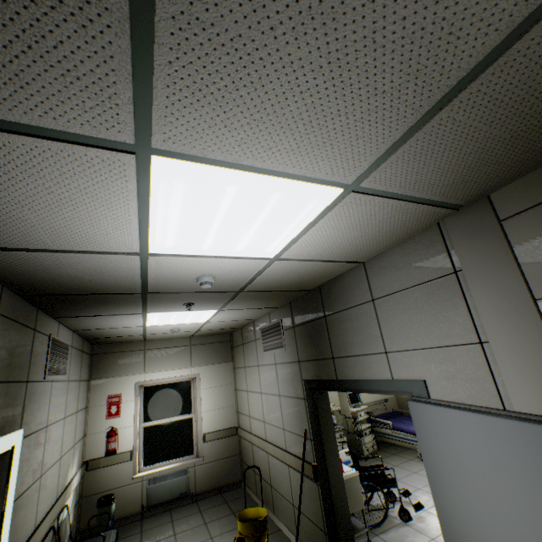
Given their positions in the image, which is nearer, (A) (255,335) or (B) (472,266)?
(B) (472,266)

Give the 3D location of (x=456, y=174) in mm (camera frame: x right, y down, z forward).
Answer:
(993, -518, 1447)

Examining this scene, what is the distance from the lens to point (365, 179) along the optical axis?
4.56 ft

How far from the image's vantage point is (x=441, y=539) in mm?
3561

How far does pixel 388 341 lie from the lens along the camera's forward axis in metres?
2.44

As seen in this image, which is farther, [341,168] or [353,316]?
[353,316]

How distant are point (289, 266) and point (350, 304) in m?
0.87

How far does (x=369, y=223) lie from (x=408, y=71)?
3.56 feet

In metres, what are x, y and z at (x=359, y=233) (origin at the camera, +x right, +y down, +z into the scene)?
(0.66, -0.28, 2.02)

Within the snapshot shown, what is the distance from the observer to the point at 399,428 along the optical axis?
6.43 m

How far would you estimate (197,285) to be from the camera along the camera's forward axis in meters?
2.73

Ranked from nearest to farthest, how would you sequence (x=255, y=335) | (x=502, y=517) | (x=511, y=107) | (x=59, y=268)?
(x=511, y=107) → (x=502, y=517) → (x=59, y=268) → (x=255, y=335)

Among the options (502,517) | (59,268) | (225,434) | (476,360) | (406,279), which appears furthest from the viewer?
(225,434)

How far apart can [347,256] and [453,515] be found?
1923 millimetres

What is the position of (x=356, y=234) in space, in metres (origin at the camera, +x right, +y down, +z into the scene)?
(0.64, -0.28, 2.03)

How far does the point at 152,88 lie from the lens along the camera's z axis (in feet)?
2.71

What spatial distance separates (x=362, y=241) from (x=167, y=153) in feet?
5.28

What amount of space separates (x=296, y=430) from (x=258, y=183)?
3762mm

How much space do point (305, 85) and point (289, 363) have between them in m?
3.82

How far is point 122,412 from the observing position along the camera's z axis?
5.55 metres

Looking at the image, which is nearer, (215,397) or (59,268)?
(59,268)

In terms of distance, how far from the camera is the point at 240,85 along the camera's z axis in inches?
33.0

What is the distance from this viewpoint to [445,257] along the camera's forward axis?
78.2 inches
